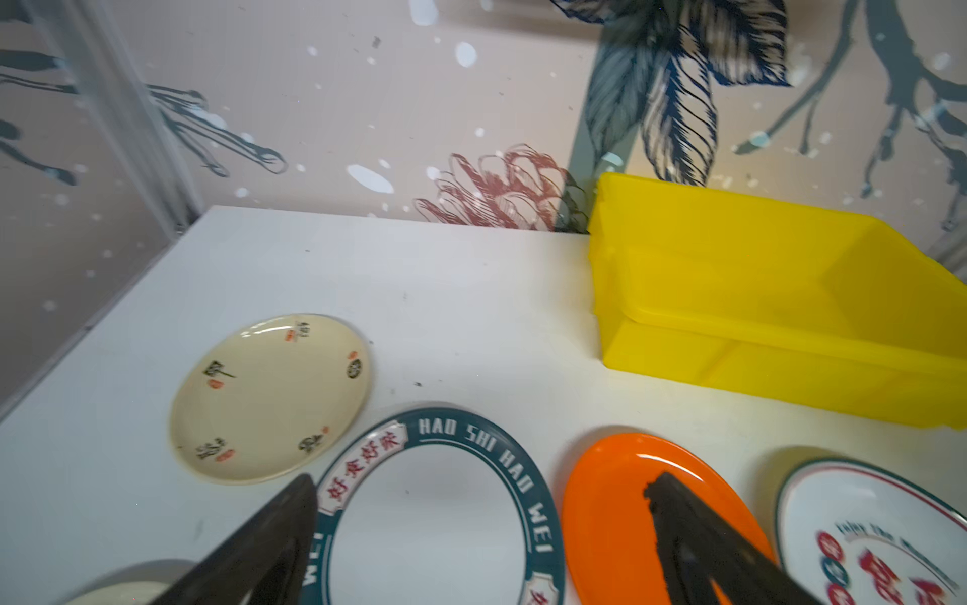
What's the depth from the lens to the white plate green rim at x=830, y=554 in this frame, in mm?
261 millimeters.
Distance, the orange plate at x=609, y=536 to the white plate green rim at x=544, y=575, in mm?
58 millimeters.
